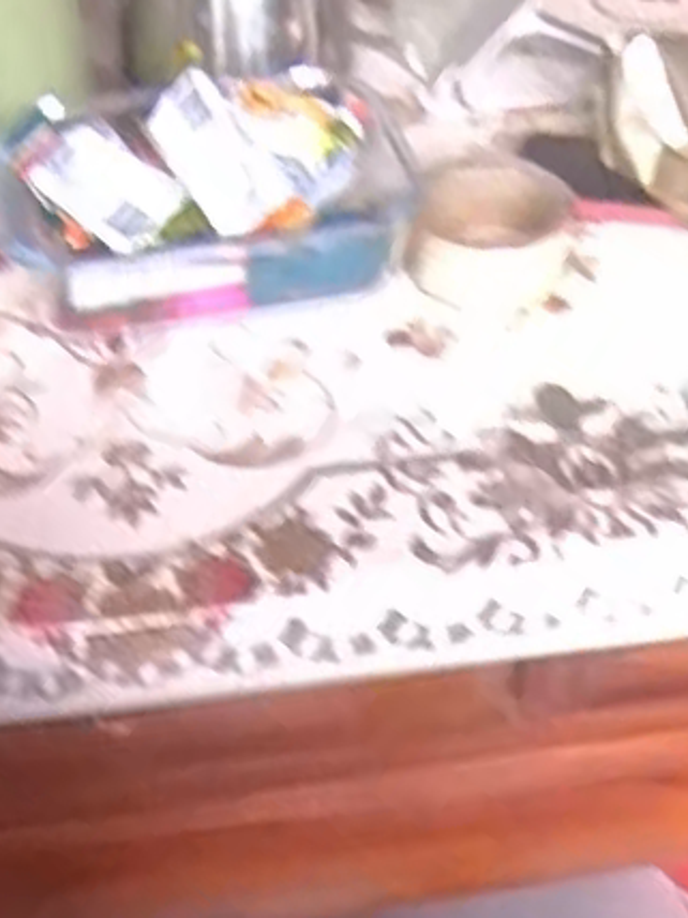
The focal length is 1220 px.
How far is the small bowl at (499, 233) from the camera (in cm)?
66.3
